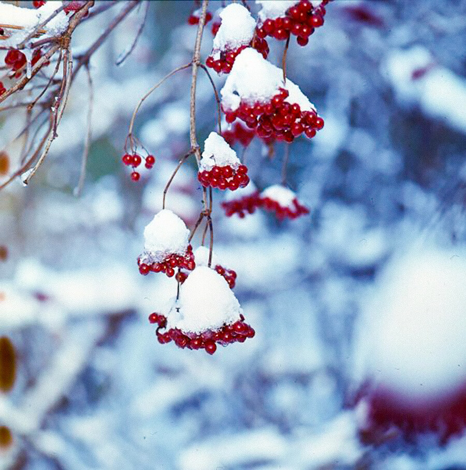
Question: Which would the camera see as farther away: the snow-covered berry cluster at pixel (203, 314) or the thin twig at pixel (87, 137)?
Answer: The thin twig

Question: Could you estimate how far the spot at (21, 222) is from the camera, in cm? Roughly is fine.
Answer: Approx. 102 centimeters

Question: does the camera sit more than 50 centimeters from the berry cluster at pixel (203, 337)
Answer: Yep

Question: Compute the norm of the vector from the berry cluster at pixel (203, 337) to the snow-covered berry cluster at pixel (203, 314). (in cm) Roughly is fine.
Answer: Approx. 2 centimeters

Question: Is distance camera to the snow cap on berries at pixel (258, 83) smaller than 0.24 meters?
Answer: Nope

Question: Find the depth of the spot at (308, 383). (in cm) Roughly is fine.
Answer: Approx. 92 centimeters

